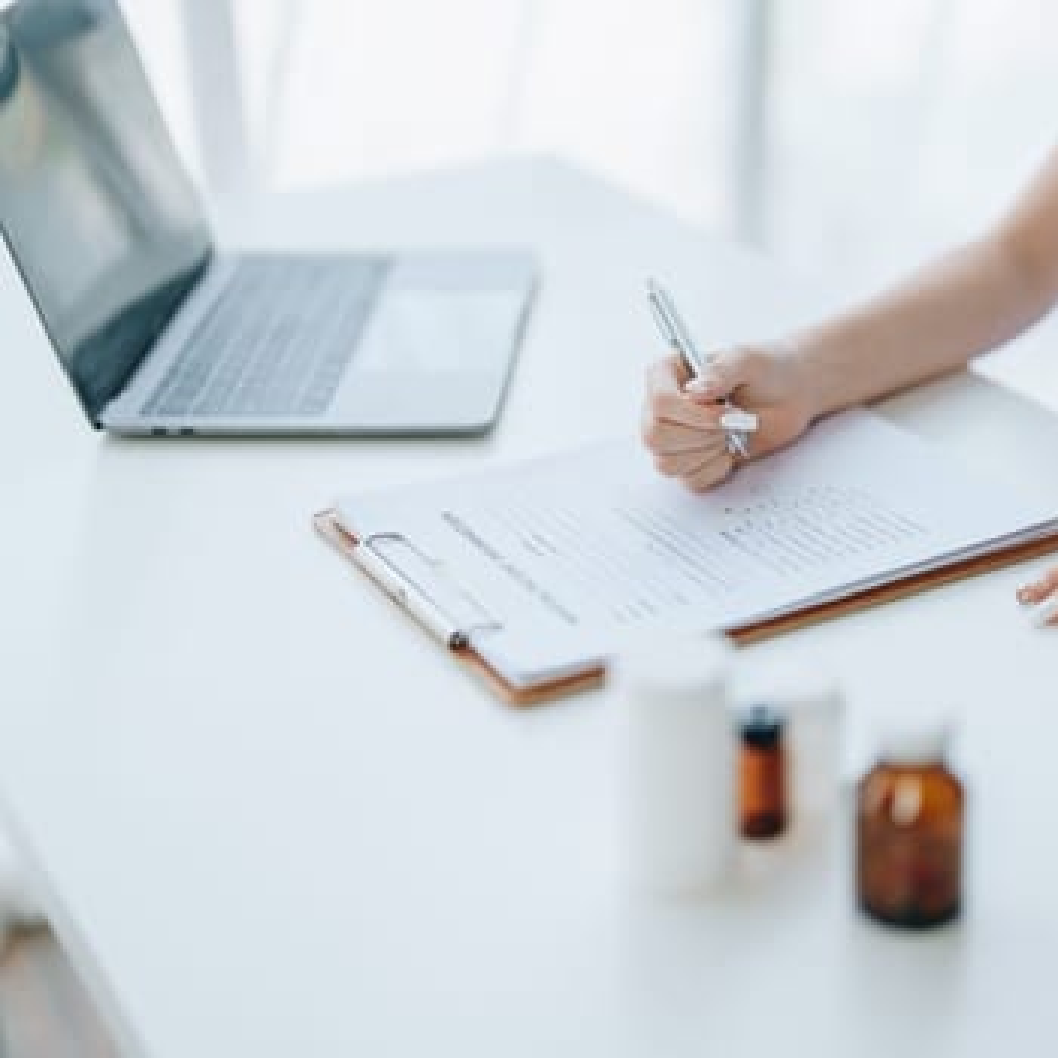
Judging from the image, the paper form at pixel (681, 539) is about 1 ft long.
